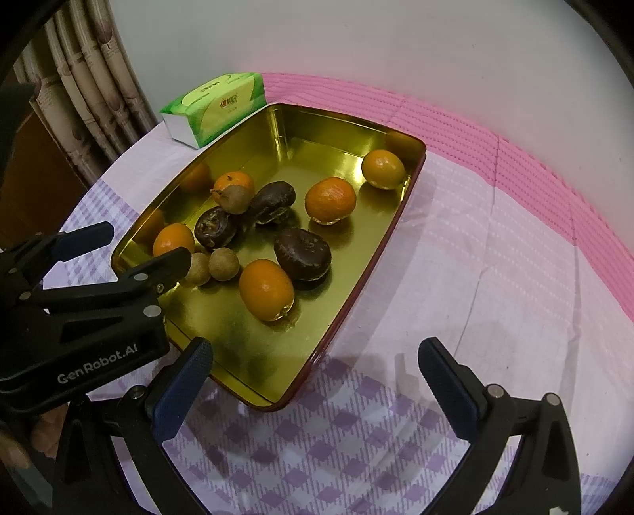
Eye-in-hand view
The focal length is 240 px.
What distance is the green tissue pack located at (216, 105) from the camera at, in centimetres?

25.3 cm.

So how far away from us is the dark fruit located at (302, 254) in this picture, in centimetres?

15.7 cm.

Do you think the point at (491, 330) or the point at (373, 203) is closer to the camera?

The point at (491, 330).

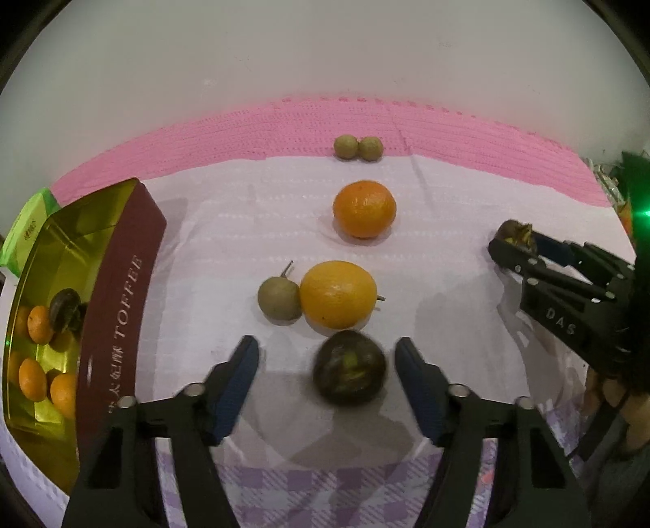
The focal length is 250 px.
What distance is the point at (403, 383) from the camera at, in centimetres?

10.1 cm.

So how far away from us is the yellow-orange citrus located at (338, 295) in this picture, in centimetres?

11.7 cm.

Do you think the point at (338, 242) or the small brown-green fruit located at (279, 299) is closer to the camera?

The small brown-green fruit located at (279, 299).

